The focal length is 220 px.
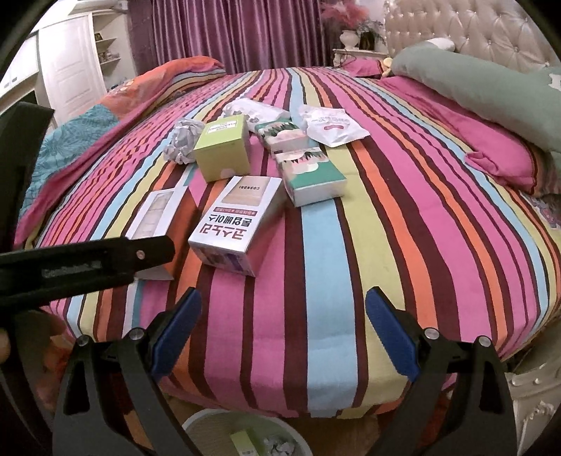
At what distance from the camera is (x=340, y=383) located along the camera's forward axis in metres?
0.105

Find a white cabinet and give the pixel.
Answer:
(66, 66)

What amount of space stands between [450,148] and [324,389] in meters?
0.376

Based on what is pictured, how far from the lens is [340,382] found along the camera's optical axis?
0.345 feet

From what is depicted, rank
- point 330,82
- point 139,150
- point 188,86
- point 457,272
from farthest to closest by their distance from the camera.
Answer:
point 188,86, point 330,82, point 139,150, point 457,272

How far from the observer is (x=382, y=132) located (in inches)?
11.81

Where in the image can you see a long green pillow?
[473, 81]

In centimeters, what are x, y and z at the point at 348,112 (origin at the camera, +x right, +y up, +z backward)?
(12.9, 23.7, -37.8)

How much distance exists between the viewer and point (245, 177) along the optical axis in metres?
0.182

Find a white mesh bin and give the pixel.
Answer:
(245, 435)

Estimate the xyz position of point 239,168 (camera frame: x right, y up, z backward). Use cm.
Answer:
(-5.1, 6.9, -23.1)

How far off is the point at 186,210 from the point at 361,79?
925 mm

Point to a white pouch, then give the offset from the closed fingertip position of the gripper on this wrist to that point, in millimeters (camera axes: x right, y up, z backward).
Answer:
[333, 126], offset (65, 175, -133)

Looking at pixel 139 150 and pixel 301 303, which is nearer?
pixel 301 303

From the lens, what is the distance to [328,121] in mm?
266

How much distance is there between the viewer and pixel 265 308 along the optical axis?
0.447ft

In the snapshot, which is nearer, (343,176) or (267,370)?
(267,370)

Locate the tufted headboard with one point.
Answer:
(473, 27)

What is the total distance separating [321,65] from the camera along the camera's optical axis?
2026 mm

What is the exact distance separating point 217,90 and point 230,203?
797mm

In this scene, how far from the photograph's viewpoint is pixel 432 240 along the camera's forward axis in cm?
15.4

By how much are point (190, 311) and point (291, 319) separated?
0.065 meters

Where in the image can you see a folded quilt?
[87, 133]
